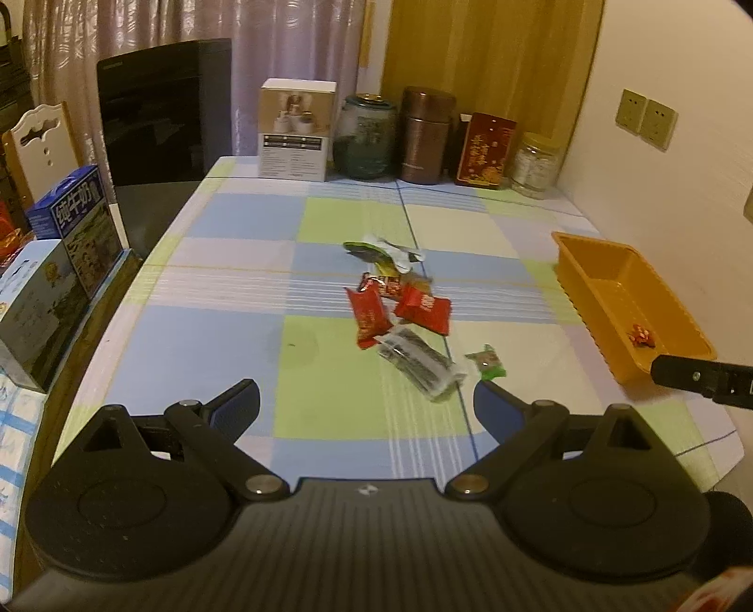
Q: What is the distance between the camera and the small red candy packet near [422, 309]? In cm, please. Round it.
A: 39
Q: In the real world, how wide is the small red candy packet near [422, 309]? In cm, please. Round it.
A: 4
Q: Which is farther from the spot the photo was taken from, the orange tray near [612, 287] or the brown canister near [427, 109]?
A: brown canister
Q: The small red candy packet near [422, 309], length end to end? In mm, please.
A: 60
